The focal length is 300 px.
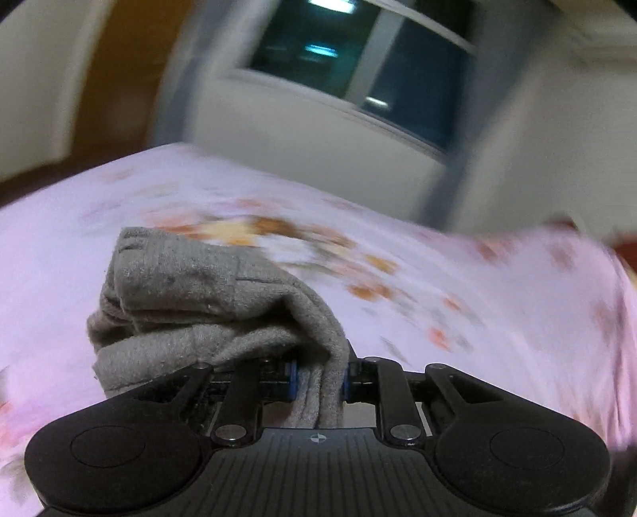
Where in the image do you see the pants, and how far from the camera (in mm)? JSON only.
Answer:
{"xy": [207, 302], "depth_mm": 105}

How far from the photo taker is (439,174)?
185.8cm

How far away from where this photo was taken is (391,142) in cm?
183.0

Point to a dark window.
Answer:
(358, 64)

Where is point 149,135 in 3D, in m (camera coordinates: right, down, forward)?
(-1.079, -0.908, 1.526)

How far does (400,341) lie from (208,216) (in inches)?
16.65

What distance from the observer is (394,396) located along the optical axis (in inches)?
3.13

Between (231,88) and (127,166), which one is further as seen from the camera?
(231,88)

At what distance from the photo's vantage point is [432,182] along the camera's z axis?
75.25 inches

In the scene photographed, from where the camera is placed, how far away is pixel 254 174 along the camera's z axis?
3.317 ft

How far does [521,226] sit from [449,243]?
94.5 cm

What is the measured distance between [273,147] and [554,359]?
1818mm

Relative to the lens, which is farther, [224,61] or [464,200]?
[464,200]

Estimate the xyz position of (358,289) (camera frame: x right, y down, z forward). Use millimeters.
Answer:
(70, 22, 530)

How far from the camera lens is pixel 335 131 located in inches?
69.62

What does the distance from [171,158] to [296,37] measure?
1.432 meters

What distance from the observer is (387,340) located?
0.426 m

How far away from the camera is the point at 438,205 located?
6.286ft

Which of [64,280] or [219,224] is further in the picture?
[219,224]
